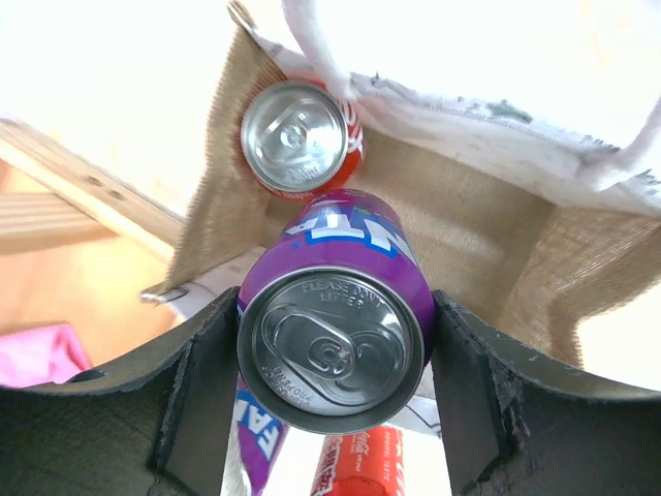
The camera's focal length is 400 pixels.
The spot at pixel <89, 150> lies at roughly 0.34 m from the camera.
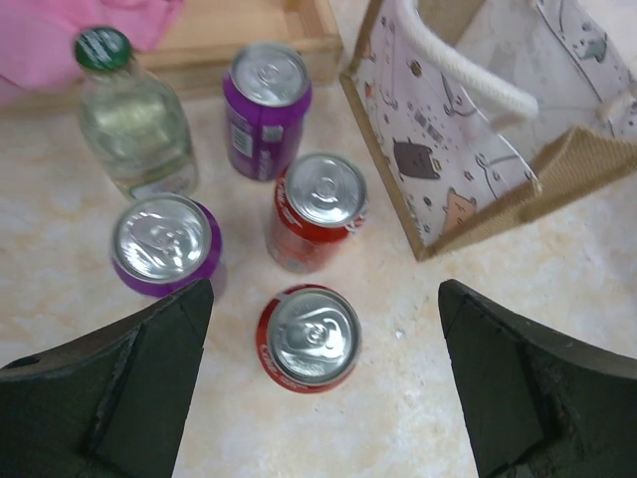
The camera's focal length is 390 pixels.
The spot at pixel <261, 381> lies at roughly 0.31 m from the camera.
